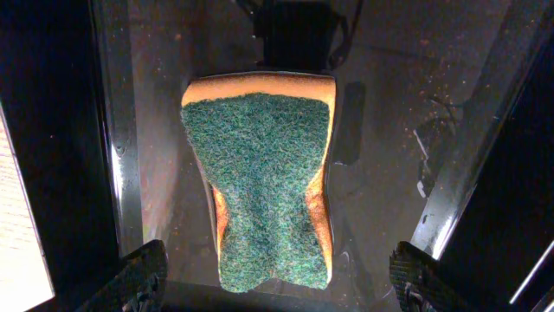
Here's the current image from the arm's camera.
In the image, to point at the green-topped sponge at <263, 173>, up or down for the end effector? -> up
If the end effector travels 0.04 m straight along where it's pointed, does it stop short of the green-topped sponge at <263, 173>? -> no
